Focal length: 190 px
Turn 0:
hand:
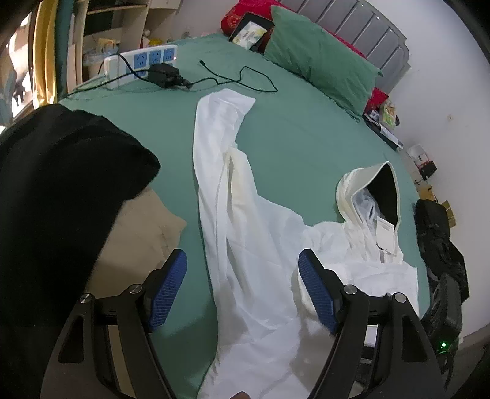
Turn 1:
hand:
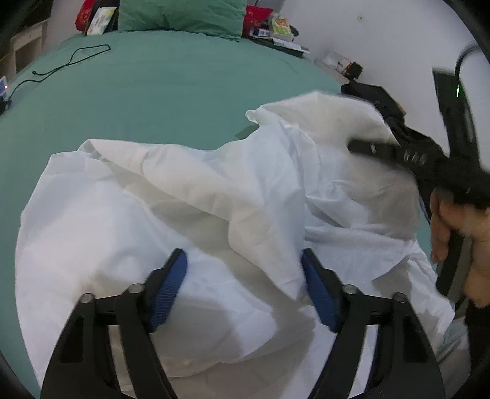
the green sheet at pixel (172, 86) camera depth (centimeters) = 23
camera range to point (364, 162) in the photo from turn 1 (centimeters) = 18
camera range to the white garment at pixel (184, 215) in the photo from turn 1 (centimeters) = 14
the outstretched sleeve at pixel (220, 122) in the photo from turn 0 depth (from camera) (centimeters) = 30
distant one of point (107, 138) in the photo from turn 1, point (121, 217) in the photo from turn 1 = point (107, 138) in the photo from turn 1
